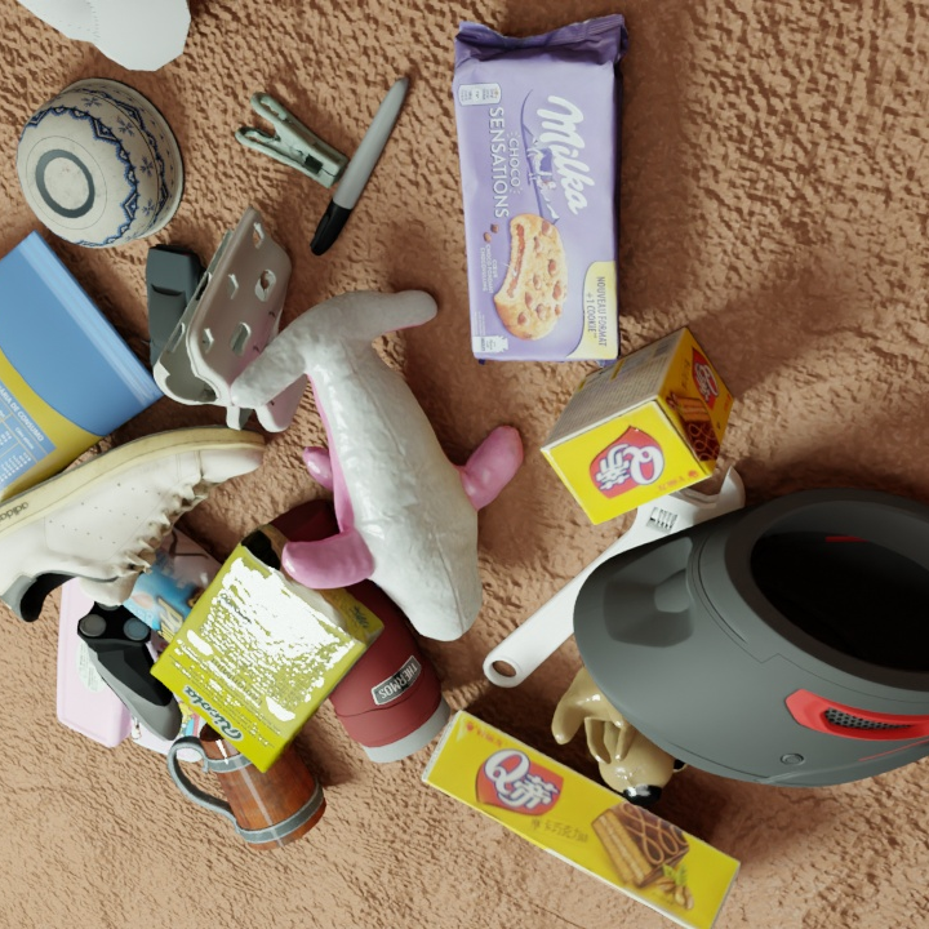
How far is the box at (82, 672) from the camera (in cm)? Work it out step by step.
Opposite edges: (70, 581), (165, 754)
True size across the line of sight ~ 17.8 cm
Size in pixels = sqrt((165 - 70)**2 + (754 - 581)**2) = 197 px
Focal length ~ 1180 px
Depth = focal length * true size / size in pixels = 1180 * 17.8 / 197 = 106.6 cm
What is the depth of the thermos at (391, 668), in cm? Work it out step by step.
Opposite edges: (284, 512), (418, 750)
True size across the line of sight ~ 21.5 cm
Size in pixels = sqrt((418 - 284)**2 + (750 - 512)**2) = 273 px
Depth = focal length * true size / size in pixels = 1180 * 21.5 / 273 = 92.9 cm
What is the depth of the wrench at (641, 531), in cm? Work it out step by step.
Opposite edges: (484, 673), (735, 472)
True size across the line of sight ~ 23.1 cm
Size in pixels = sqrt((735 - 484)**2 + (673 - 472)**2) = 322 px
Depth = focal length * true size / size in pixels = 1180 * 23.1 / 322 = 84.7 cm
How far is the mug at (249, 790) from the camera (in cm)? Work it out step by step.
Opposite edges: (180, 737), (306, 832)
True size across the line of sight ~ 14.0 cm
Size in pixels = sqrt((306 - 180)**2 + (832 - 737)**2) = 158 px
Depth = focal length * true size / size in pixels = 1180 * 14.0 / 158 = 104.6 cm
